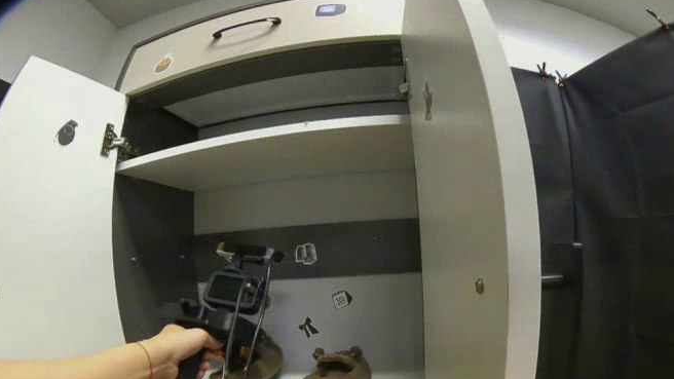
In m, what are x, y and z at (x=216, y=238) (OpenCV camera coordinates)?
(-0.277, 0.114, 0.706)

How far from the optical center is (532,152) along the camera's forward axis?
104.9cm

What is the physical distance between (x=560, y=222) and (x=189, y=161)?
1139mm

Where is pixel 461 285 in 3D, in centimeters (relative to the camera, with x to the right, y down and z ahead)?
(7.7, 6.5, 18.3)

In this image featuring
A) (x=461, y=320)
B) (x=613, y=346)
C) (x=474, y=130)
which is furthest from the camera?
(x=613, y=346)

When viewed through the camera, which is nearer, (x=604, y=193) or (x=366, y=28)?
(x=366, y=28)

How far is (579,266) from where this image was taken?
0.903m

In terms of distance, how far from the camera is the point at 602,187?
83.9 centimetres

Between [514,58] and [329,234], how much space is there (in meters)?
1.240

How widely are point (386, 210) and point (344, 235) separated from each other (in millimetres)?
106

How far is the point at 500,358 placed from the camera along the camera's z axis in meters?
0.109

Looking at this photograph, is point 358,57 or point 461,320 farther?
point 358,57

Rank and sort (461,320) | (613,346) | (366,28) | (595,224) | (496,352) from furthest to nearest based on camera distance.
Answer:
(595,224)
(613,346)
(366,28)
(461,320)
(496,352)

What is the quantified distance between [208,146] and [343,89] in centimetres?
31.0

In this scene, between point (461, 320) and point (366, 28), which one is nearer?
point (461, 320)

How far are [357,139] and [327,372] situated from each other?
40.9 cm

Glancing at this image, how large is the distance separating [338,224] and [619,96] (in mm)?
1013

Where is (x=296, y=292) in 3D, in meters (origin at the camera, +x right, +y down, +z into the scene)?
(-0.089, 0.241, 0.655)

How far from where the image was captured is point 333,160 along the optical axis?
59.0cm

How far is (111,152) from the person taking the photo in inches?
17.56

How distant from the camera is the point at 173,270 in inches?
23.86

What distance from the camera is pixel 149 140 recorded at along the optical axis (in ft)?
1.838

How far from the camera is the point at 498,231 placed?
0.125 m
